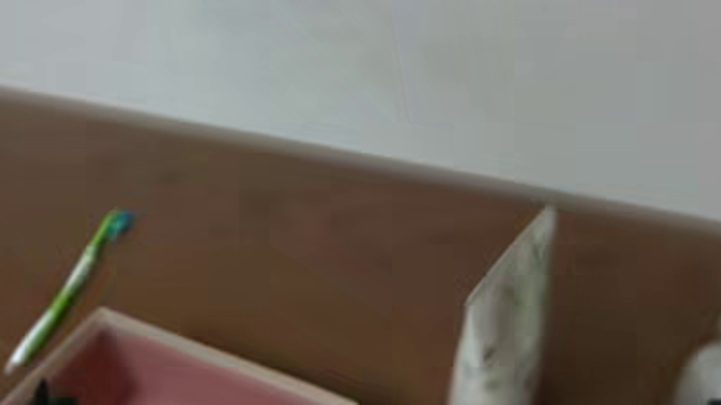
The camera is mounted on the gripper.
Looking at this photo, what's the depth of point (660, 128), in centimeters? About 53.4 cm.
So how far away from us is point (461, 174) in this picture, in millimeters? I'd say 647 mm.
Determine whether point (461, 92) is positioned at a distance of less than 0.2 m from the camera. No
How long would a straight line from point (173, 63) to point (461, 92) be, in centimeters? Roughly 33.0 cm.
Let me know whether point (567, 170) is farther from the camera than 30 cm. Yes
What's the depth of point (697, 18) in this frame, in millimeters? I'd say 470 mm.
